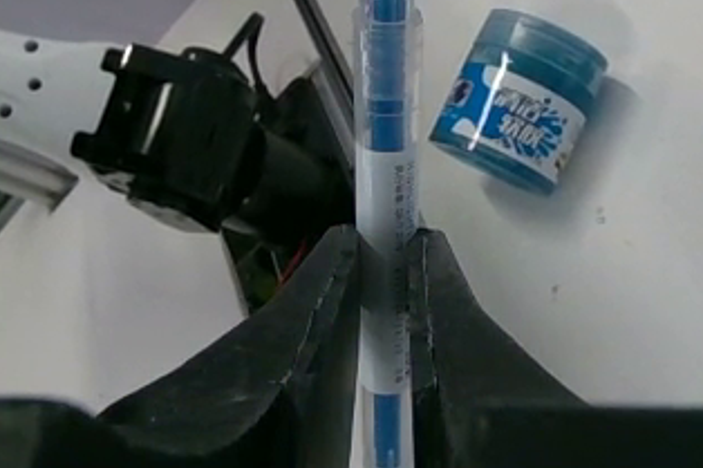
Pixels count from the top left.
Between the blue pen at pixel (388, 19) and the blue jar at pixel (522, 99), which is at greater depth? Reply in plain English.
Answer: The blue jar.
Would you say the blue jar at pixel (522, 99) is wider than 0.1m? (yes/no)
Answer: no
